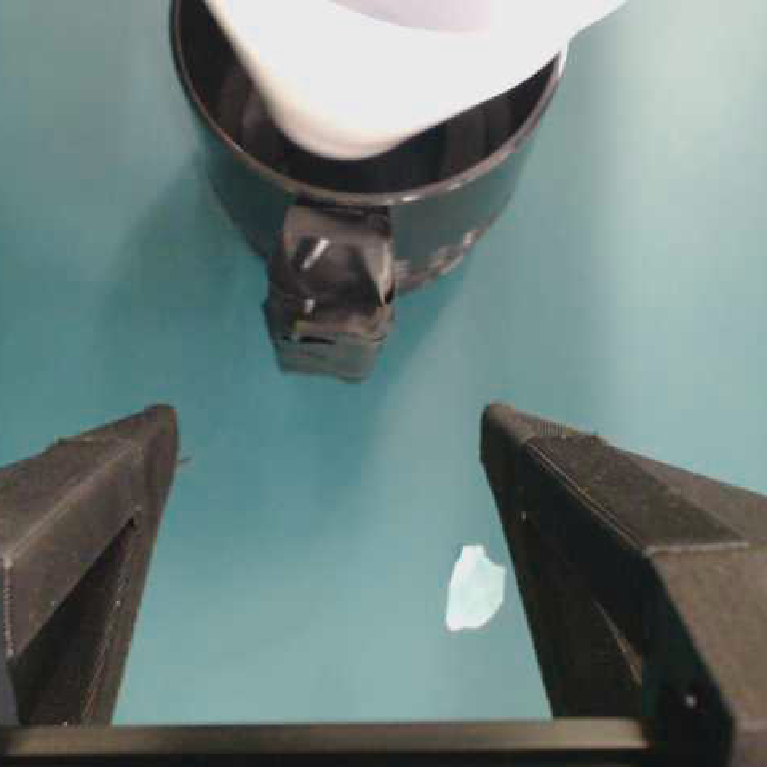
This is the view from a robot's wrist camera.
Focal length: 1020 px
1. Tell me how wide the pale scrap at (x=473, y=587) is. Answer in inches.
roughly 0.5 in
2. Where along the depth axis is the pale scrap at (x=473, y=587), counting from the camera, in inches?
roughly 8.5 in
